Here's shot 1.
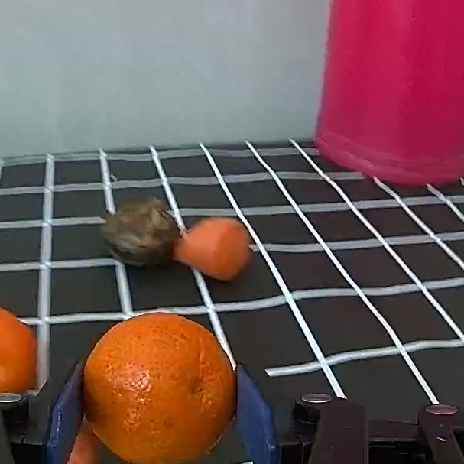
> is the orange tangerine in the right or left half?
Left
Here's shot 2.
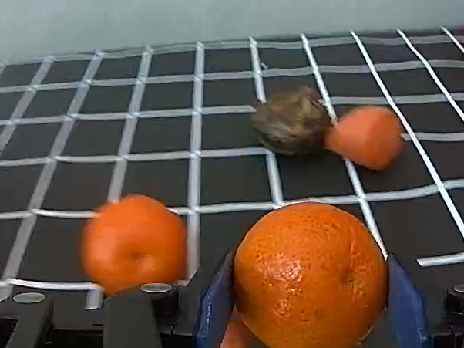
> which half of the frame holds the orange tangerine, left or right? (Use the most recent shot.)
Right
